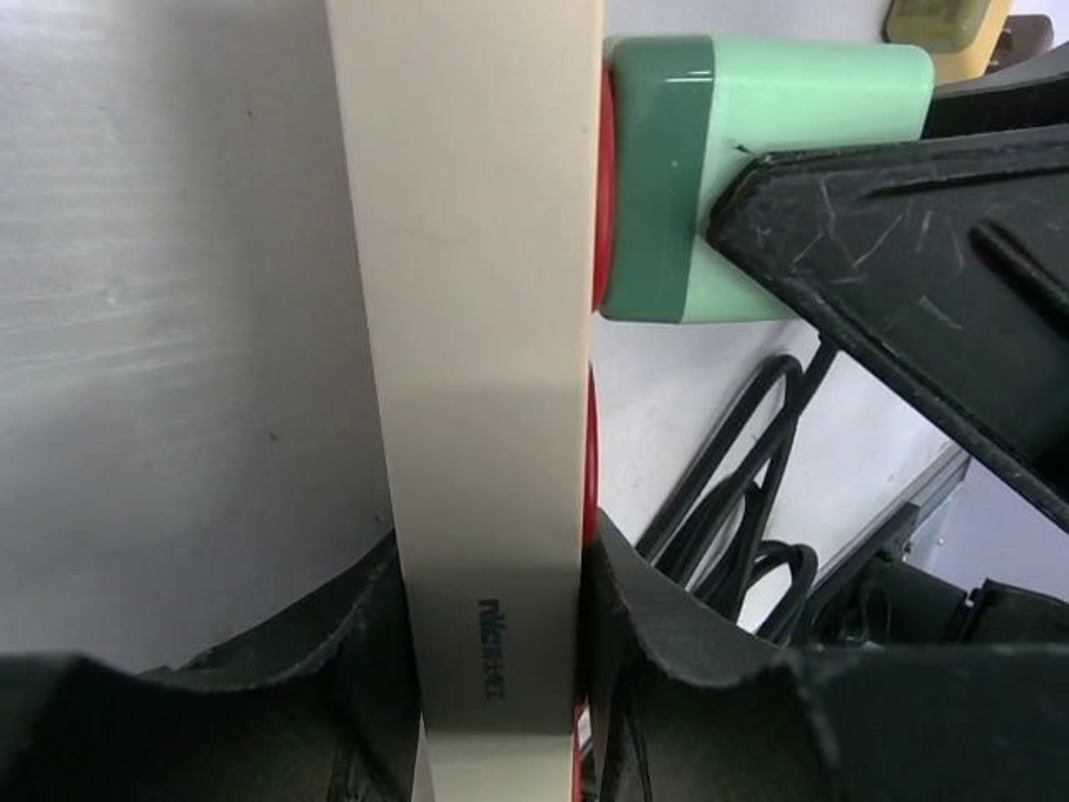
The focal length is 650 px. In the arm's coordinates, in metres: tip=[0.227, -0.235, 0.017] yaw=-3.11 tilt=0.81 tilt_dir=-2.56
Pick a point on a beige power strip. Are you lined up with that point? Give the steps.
Beige power strip: at (470, 96)
Where the gripper would land, going straight down: (468, 485)
Offset right in the image ~ -0.030 m
Offset up in the image ~ 0.086 m
Image right, in the arm's axes = (cos(yaw), sin(yaw)) = (cos(-3.11), sin(-3.11)) = (-1.000, -0.032)
Image up, in the arm's axes = (-sin(yaw), cos(yaw)) = (0.032, -1.000)
Move = offset right * image right + offset up * image up = -0.030 * (-1.000, -0.032) + 0.086 * (0.032, -1.000) = (0.033, -0.085) m
Goal = tip + move = (0.227, -0.235) + (0.033, -0.085) = (0.260, -0.320) m
Distance to move = sqrt(0.033**2 + (-0.085)**2) = 0.091 m
Lined up (within 0.02 m)? 0.091 >= 0.02, so no
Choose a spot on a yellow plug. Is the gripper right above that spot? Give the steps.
Yellow plug: at (959, 32)
Where the gripper would land, going straight down: (468, 485)
Offset right in the image ~ 0.192 m
Offset up in the image ~ 0.106 m
Image right, in the arm's axes = (cos(yaw), sin(yaw)) = (cos(-3.11), sin(-3.11)) = (-1.000, -0.032)
Image up, in the arm's axes = (-sin(yaw), cos(yaw)) = (0.032, -1.000)
Move = offset right * image right + offset up * image up = 0.192 * (-1.000, -0.032) + 0.106 * (0.032, -1.000) = (-0.189, -0.112) m
Goal = tip + move = (0.227, -0.235) + (-0.189, -0.112) = (0.038, -0.347) m
Distance to move = sqrt((-0.189)**2 + (-0.112)**2) = 0.220 m
Lined up (within 0.02 m)? 0.220 >= 0.02, so no
